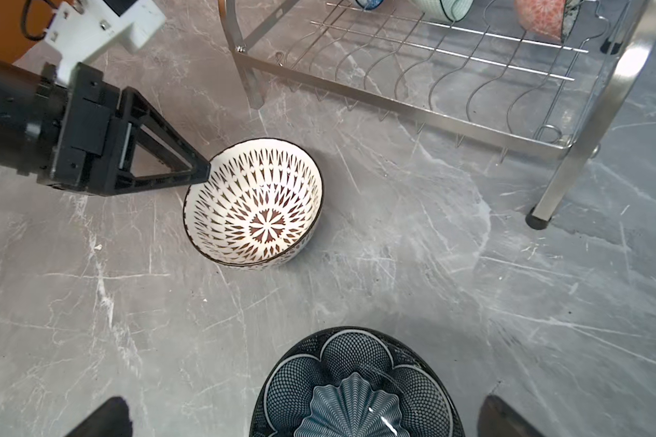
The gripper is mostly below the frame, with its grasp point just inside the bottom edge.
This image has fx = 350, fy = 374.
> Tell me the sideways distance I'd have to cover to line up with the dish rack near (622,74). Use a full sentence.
The sideways correction needed to align the end effector with the dish rack near (622,74) is 172mm to the right.
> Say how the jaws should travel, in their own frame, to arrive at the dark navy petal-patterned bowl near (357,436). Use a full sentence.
Seen from the gripper's frame, the fingertips reach the dark navy petal-patterned bowl near (357,436) by moving 33mm to the right, 130mm down and 80mm forward.
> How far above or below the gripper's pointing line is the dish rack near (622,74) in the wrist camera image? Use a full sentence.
According to the wrist camera, the dish rack near (622,74) sits relative to the claw's center line at 68mm up.
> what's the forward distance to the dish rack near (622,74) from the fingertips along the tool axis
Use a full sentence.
Ignoring sideways offset, the dish rack near (622,74) is ahead of the fingertips along the gripper's axis by 141mm.
